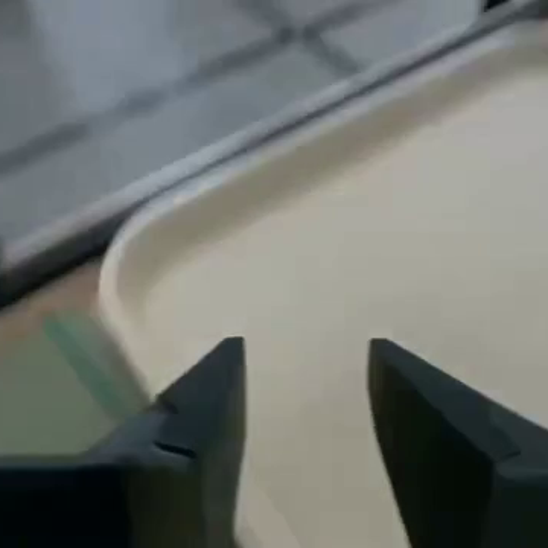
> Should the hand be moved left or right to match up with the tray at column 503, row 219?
right
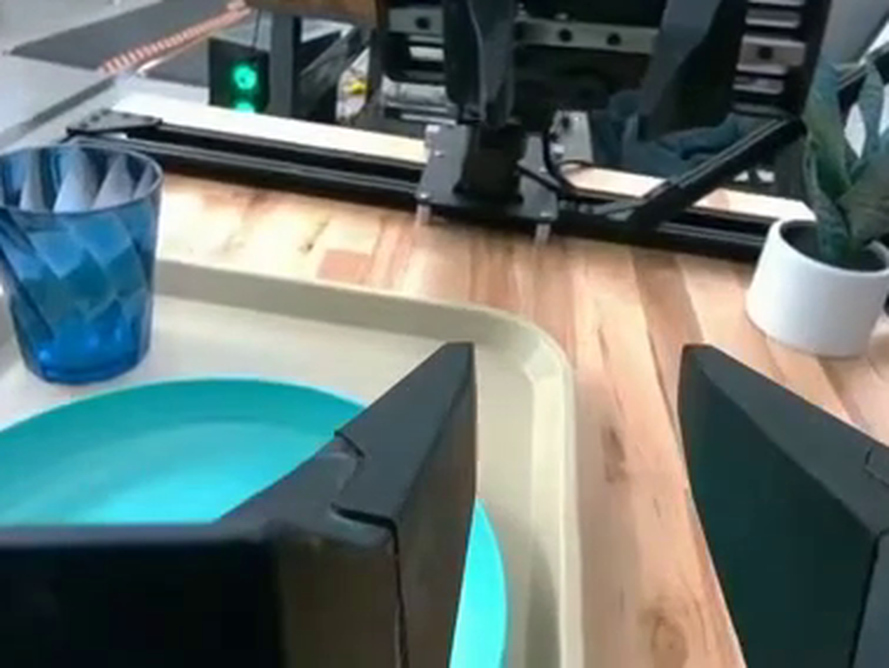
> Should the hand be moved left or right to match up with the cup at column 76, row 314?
left
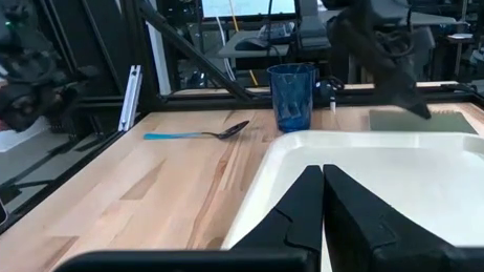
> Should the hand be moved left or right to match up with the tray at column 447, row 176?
right
